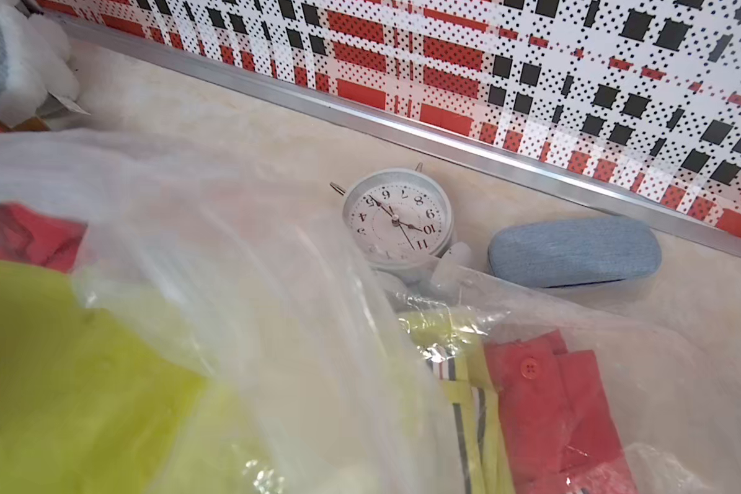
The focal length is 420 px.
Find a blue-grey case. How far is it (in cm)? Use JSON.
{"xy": [589, 249], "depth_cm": 41.7}
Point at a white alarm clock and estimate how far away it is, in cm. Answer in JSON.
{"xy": [399, 216], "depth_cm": 38.8}
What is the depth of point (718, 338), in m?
0.400
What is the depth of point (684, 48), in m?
0.362
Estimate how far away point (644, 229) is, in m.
0.432
